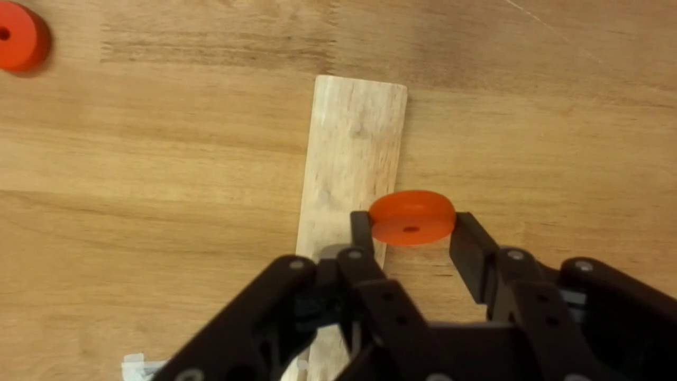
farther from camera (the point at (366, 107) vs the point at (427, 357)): point at (366, 107)
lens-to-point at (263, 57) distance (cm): 23
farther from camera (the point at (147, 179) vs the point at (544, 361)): point at (147, 179)
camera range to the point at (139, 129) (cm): 23
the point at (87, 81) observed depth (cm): 23
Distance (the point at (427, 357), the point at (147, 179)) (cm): 21
